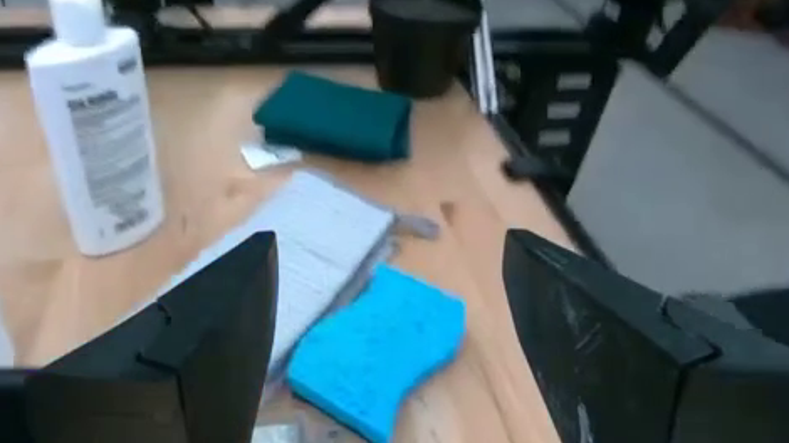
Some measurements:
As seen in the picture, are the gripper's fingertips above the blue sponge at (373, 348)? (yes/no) Yes.
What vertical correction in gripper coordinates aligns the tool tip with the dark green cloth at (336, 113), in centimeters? The gripper's vertical error to the dark green cloth at (336, 113), expressed in its own frame, is 8.0 centimeters down.
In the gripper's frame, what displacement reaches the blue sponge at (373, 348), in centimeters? In the end effector's own frame, reaching the blue sponge at (373, 348) takes a move of 1.0 centimeters right, 15.6 centimeters down and 15.9 centimeters forward.
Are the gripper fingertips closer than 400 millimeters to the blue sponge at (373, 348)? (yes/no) yes
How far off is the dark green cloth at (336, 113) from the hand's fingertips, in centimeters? The Euclidean distance from the gripper fingertips to the dark green cloth at (336, 113) is 39.2 centimeters.
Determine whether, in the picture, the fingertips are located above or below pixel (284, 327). The fingertips appear above pixel (284, 327) in the picture.
